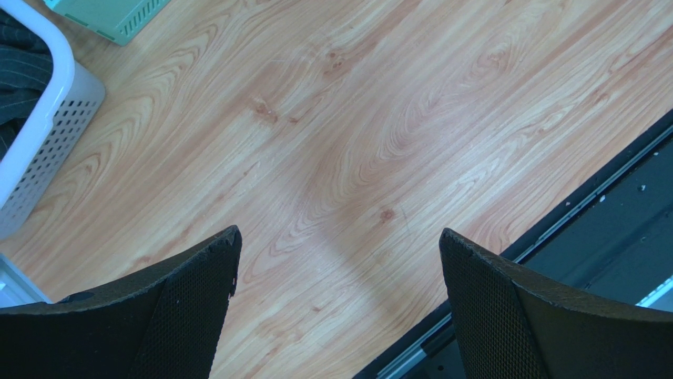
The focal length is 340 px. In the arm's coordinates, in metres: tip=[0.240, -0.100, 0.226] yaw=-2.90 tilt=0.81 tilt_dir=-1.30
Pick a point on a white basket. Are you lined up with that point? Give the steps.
White basket: at (55, 90)
Spot straight below the gripper: (346, 196)
Gap right in the picture ≈ -0.219 m
Gap up in the picture ≈ 0.087 m
Picture right, in the arm's axes = (cos(yaw), sin(yaw)) = (cos(-2.90), sin(-2.90)) = (-0.971, -0.239)
Picture up, in the arm's axes = (-sin(yaw), cos(yaw)) = (0.239, -0.971)
Move = gap right × picture right + gap up × picture up = -0.219 × (-0.971, -0.239) + 0.087 × (0.239, -0.971) = (0.233, -0.032) m
New position = tip + move = (0.240, -0.100) + (0.233, -0.032) = (0.473, -0.132) m
Distance to move = √(0.233² + (-0.032)²) = 0.235 m
Lined up (within 0.02 m)? 0.235 ≥ 0.02, so no
